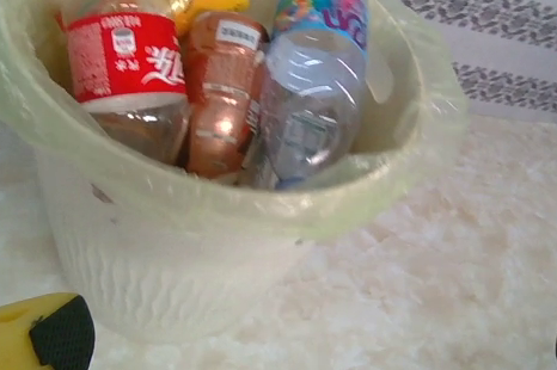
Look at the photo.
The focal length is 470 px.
<question>how far the bin seen at (170, 253) from gripper fingers
Measure in inches. Number only.</question>
<answer>8.0</answer>
